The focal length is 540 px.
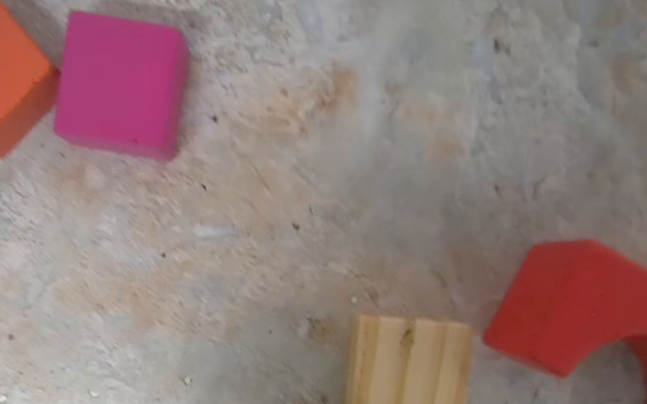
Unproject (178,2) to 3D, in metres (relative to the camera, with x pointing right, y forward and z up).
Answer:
(-0.043, 0.159, 0.051)

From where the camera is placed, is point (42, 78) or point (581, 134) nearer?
point (42, 78)

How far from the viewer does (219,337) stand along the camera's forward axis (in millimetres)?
150

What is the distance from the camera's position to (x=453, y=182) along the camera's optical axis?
16.1cm

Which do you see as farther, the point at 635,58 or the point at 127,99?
the point at 635,58

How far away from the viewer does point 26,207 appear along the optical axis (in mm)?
148

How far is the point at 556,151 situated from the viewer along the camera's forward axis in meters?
0.17

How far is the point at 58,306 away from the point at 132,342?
0.95 inches

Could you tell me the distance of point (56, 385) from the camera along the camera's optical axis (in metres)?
0.14

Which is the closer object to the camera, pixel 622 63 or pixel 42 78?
pixel 42 78

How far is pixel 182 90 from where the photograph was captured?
148mm

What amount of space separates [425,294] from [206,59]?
0.09 meters

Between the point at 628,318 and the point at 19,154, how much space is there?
0.16m

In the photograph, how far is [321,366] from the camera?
0.498ft

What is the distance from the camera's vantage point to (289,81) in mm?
159

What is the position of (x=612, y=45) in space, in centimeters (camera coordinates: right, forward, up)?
(7.6, 16.9, 3.7)

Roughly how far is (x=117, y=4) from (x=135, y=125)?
0.04 metres

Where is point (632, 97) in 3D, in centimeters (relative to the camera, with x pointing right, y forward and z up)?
(8.2, 16.8, 2.4)

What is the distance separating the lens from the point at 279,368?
15.0 cm

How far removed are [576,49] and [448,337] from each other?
8.3cm
